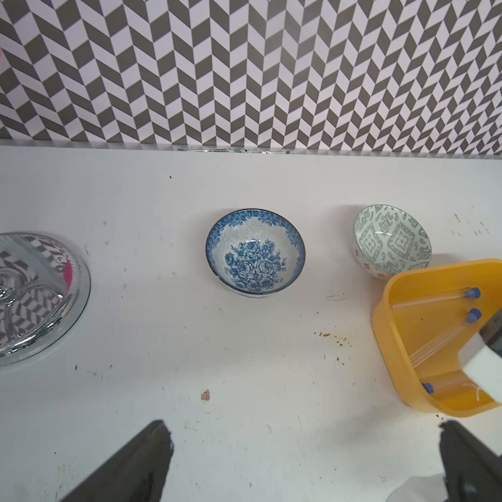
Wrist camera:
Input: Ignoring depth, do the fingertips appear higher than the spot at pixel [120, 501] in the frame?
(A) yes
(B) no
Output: A
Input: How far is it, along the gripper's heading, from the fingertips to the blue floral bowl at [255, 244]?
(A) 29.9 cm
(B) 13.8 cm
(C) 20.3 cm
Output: A
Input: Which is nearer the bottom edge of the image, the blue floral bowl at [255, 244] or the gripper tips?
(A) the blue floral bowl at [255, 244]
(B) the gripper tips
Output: B
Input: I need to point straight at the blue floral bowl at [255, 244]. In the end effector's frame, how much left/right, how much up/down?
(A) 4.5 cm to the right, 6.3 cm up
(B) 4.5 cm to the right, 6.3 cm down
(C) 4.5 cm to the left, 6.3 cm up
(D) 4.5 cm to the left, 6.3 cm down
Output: D
